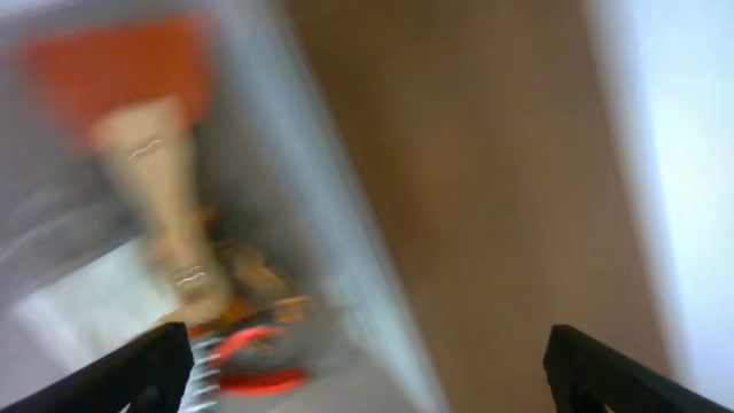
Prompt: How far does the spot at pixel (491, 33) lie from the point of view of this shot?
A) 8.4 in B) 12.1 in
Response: B

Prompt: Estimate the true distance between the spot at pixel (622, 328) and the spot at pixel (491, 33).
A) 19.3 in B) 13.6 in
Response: B

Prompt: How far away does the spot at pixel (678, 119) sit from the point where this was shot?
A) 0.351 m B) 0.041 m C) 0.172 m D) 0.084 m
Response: A

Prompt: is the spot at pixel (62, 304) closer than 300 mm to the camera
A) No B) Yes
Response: B

